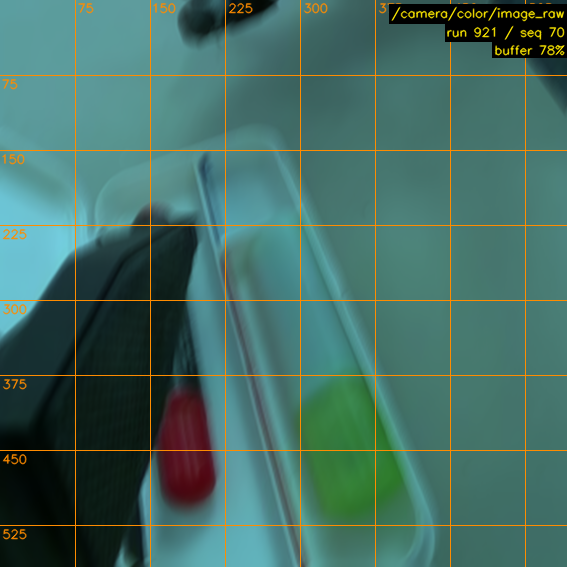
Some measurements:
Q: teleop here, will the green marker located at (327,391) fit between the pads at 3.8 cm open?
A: Yes.
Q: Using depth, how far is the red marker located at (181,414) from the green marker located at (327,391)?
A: It's about 4.9 cm.
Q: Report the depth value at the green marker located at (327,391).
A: Roughly 20.4 cm.
